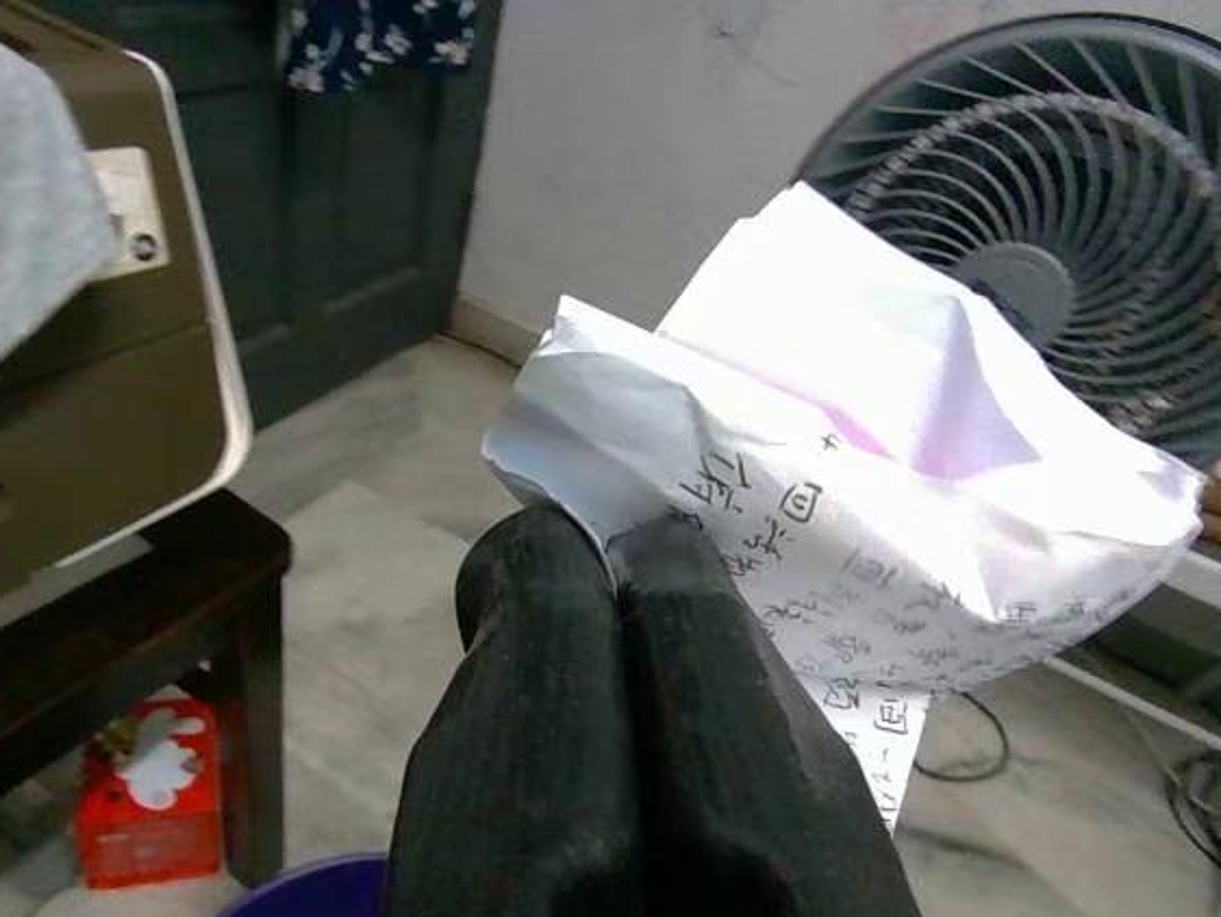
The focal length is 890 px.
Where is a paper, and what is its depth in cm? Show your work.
Position in the image: (924, 516)
Opposite edges: (667, 314), (1049, 654)
Apparent size = sqrt((1049 - 667)^2 + (654 - 314)^2) = 511 px
Physical size ≈ 6.1 cm
Depth = focal length * physical size / apparent size = 890 * 6.1 / 511 = 10.6 cm
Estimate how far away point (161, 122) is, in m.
0.38
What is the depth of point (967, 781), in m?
1.05
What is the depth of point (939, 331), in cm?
11.0
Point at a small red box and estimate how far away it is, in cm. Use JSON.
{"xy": [150, 809], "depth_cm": 74.2}
